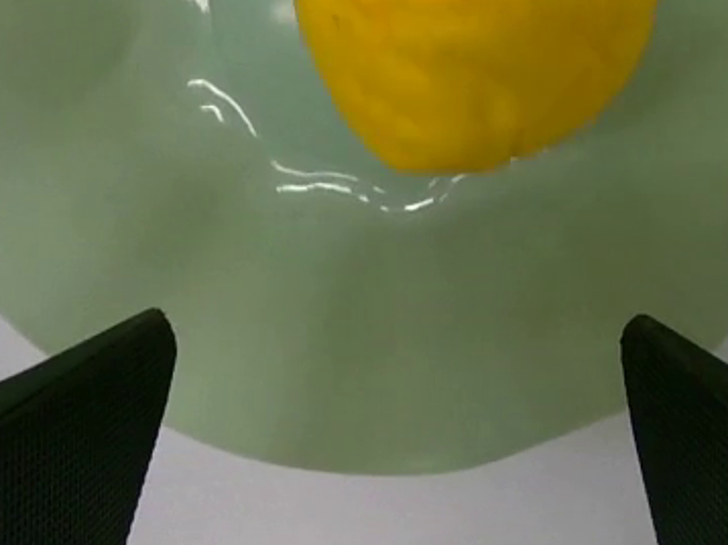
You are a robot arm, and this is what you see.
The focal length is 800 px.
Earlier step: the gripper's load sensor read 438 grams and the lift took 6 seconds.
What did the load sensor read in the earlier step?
438 grams
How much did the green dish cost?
Can't tell from the photo.
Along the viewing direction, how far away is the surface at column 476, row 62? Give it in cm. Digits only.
15.7
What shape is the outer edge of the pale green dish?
Its outer edge is curved and roughly round.
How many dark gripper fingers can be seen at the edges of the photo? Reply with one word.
Two
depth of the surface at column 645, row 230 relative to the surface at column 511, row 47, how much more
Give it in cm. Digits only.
3.5
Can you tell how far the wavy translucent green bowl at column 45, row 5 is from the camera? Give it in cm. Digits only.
20.3
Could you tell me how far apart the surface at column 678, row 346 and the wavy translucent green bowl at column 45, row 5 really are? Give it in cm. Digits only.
17.1
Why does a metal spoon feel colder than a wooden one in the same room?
Metal conducts heat away from your hand faster than wood does.
